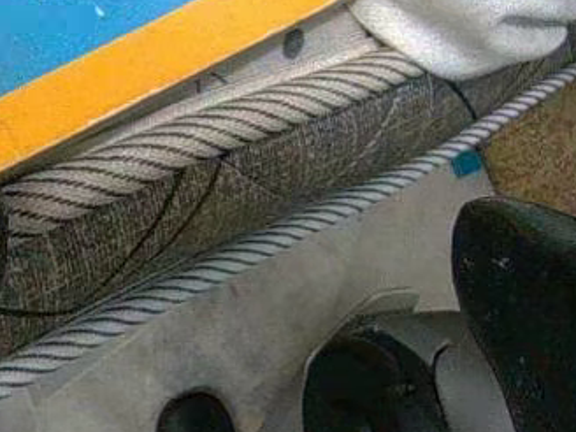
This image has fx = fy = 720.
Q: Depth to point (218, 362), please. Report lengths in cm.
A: about 66 cm
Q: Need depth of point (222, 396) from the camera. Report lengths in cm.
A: about 66 cm
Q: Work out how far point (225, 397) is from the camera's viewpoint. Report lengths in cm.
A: about 66 cm
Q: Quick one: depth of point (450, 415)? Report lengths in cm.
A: about 27 cm
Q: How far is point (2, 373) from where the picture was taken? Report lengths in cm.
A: about 16 cm
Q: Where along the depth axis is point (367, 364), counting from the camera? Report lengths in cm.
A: about 29 cm
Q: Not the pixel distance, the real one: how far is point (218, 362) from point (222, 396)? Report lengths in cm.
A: about 3 cm
